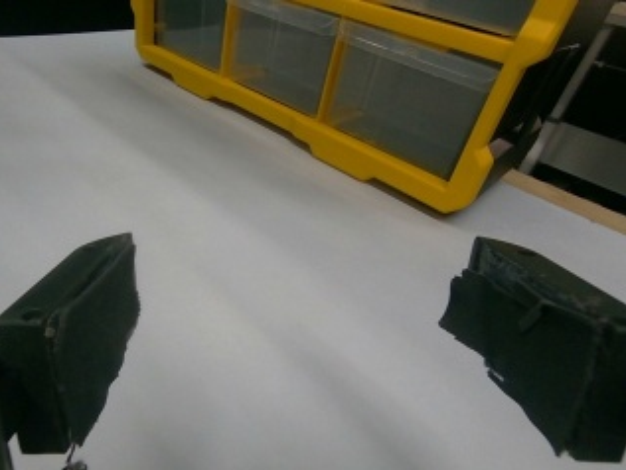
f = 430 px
From the middle of the image, which direction, left or right, should a sideways sweep go so that it meets the box near (411, 89) on its way to the border?
=> right
With 12 o'clock as straight ahead, which is closer to the direction of the box near (411, 89) for a viewer at the camera looking where it looks: 9 o'clock or 3 o'clock?
=> 3 o'clock
